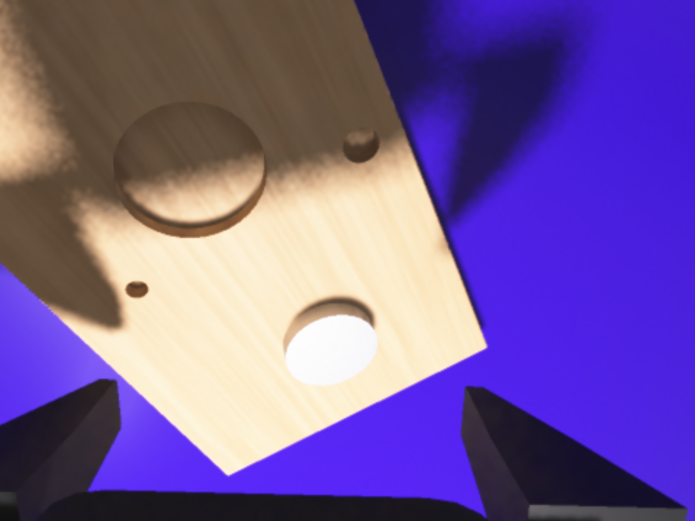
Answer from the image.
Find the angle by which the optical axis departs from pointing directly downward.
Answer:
39 degrees
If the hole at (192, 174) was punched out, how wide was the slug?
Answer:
4 centimeters
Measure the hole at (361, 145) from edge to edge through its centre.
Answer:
1 centimeter
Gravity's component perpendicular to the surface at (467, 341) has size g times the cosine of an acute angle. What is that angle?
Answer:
0 degrees
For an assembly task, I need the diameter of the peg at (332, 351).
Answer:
3 centimeters
